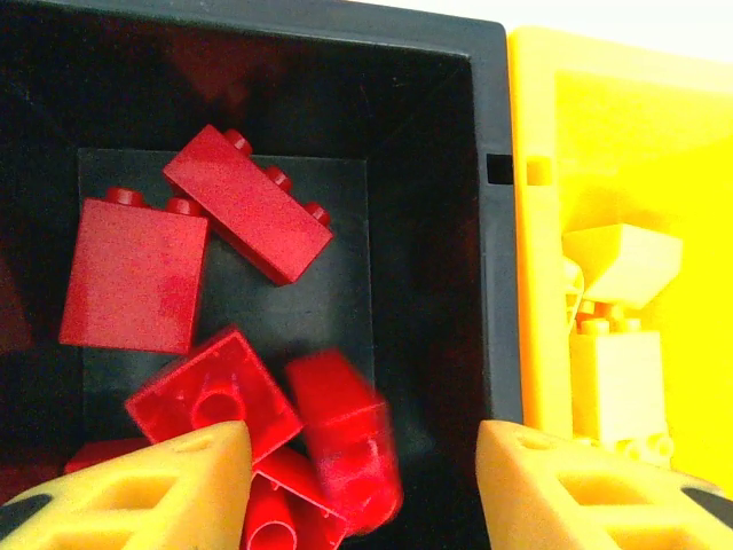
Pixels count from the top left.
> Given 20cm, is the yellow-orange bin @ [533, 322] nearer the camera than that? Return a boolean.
True
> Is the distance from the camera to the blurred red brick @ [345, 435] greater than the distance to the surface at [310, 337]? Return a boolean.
False
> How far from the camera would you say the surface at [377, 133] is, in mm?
I'd say 146mm.
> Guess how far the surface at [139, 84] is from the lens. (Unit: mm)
Roughly 107mm from the viewpoint.
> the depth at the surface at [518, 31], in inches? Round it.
It's 4in away.
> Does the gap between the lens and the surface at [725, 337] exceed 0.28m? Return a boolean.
False
